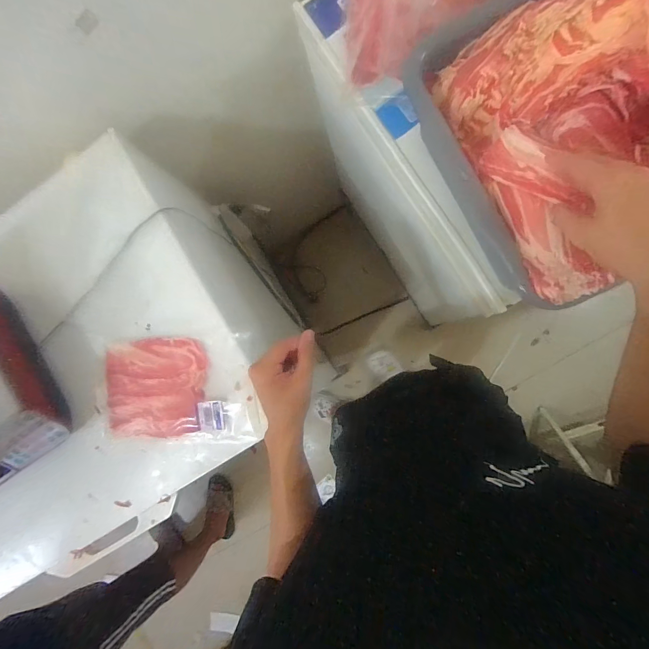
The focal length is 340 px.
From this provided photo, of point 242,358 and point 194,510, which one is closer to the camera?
point 242,358

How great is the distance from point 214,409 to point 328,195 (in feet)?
3.91

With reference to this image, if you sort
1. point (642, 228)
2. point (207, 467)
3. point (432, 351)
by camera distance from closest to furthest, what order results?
point (642, 228), point (207, 467), point (432, 351)

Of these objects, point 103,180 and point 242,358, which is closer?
point 242,358

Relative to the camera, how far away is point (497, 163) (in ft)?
1.41

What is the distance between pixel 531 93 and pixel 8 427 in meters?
0.89

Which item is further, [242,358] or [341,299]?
[341,299]

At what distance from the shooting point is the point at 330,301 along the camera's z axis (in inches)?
66.03

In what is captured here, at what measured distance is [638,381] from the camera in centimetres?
35.9

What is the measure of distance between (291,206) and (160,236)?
87.9 centimetres

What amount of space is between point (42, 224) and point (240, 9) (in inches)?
28.95

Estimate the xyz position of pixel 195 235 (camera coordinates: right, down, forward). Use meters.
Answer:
(-0.274, -0.190, 0.732)

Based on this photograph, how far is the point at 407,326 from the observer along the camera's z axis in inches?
63.24

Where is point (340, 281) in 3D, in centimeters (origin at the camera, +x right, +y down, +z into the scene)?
(7.6, -20.7, 166.6)

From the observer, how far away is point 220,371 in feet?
1.99

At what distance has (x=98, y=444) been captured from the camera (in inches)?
25.12

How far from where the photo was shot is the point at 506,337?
151.9 centimetres

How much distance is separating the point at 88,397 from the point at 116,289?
0.690 ft

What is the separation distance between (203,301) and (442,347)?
3.878ft

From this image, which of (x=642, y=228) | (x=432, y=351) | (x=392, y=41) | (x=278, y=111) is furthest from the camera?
(x=432, y=351)

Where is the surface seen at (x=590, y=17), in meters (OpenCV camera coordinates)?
(0.281, -0.324, 0.363)

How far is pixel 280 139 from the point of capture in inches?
47.95

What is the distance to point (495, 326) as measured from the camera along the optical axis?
152.6 centimetres
